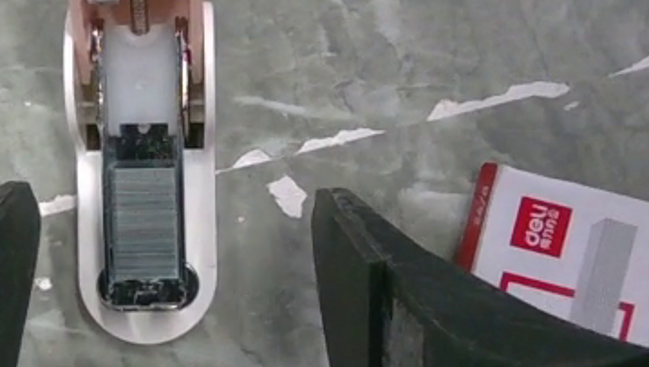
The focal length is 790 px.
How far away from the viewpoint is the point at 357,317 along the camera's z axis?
0.105 meters

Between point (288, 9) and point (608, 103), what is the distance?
0.233 feet

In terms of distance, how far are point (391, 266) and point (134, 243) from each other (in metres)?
0.063

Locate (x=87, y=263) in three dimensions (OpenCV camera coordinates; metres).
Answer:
(-0.048, 0.016, 0.157)

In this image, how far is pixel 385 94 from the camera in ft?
0.550

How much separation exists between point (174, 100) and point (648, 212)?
94 millimetres

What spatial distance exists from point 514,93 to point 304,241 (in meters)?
0.054

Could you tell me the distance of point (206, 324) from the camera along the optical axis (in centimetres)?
16.4

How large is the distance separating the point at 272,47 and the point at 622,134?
7.7 cm

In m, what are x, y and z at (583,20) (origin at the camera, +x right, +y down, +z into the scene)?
(0.054, -0.035, 0.174)

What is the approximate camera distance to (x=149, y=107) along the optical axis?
14.0 centimetres

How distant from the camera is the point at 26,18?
154 millimetres

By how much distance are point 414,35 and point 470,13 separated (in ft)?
0.042

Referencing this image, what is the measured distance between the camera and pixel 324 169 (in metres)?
0.166

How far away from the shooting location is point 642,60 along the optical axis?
17.7 cm

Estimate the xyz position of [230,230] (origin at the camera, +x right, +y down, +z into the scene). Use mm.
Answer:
(-20, 10, 164)

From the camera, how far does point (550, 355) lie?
7.2cm

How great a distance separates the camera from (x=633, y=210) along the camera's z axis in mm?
164
